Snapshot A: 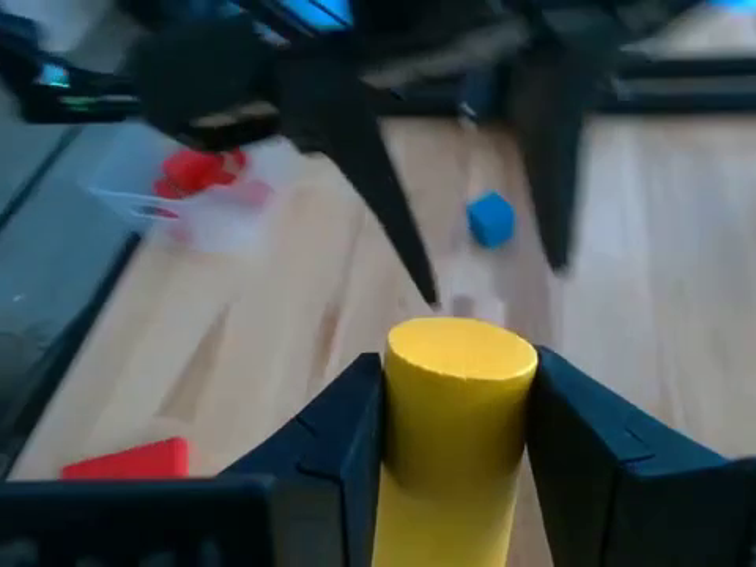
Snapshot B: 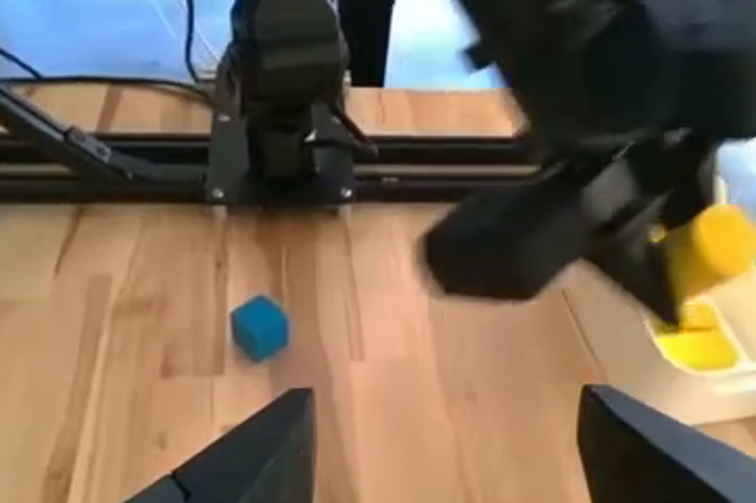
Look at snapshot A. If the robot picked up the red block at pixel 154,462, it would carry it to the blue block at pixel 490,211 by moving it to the right in the frame.
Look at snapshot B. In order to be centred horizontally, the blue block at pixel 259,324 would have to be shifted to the right.
